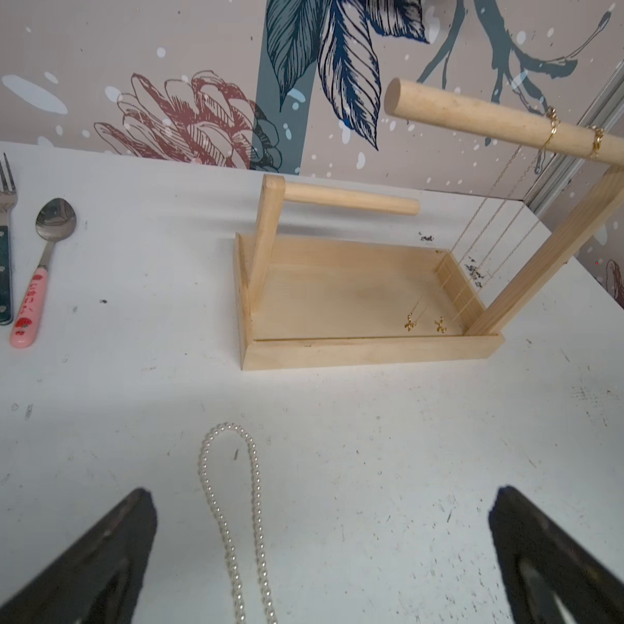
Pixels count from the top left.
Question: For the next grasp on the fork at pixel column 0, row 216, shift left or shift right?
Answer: Left

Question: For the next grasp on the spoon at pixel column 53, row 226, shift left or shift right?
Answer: Left

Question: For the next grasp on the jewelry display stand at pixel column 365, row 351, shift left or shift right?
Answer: Right

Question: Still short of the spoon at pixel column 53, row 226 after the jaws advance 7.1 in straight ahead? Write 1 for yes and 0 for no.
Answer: 1

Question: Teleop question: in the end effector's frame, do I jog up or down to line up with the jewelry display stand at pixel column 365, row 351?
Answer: Down

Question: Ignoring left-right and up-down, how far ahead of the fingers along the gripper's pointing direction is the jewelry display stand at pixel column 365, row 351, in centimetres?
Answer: 23.8 cm

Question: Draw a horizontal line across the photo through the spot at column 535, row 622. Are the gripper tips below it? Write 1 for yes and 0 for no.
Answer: 0

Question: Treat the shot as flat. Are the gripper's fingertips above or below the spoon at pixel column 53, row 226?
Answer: Below

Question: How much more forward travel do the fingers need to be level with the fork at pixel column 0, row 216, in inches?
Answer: 11.9 in

